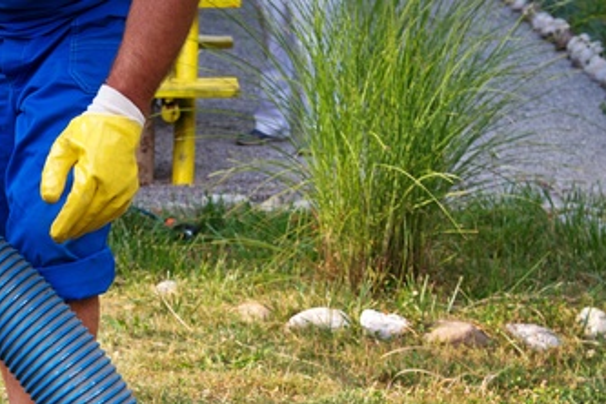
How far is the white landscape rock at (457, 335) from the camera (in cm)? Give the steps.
Endpoints: (424, 335), (490, 338)
Real size ≈ 19.4 cm
Apparent size = √((490 - 424)² + (338 - 335)²) = 66 px
Focal length ≈ 1410 px
Distance from the camera = focal length · real size / apparent size = 1410 · 19.4 / 66 = 414.5 cm
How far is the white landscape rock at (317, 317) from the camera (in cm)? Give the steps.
Endpoints: (288, 319), (349, 322)
Real size ≈ 18.6 cm
Apparent size = √((349 - 288)² + (322 - 319)²) = 61 px
Distance from the camera = focal length · real size / apparent size = 1410 · 18.6 / 61 = 429.9 cm
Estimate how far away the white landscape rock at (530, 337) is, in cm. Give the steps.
Endpoints: (505, 328), (561, 344)
Real size ≈ 17.2 cm
Apparent size = √((561 - 505)² + (344 - 328)²) = 58 px
Distance from the camera = focal length · real size / apparent size = 1410 · 17.2 / 58 = 418.1 cm
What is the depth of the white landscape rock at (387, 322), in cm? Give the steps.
Endpoints: (358, 319), (410, 329)
Real size ≈ 16.0 cm
Apparent size = √((410 - 358)² + (329 - 319)²) = 53 px
Distance from the camera = focal length · real size / apparent size = 1410 · 16.0 / 53 = 425.7 cm
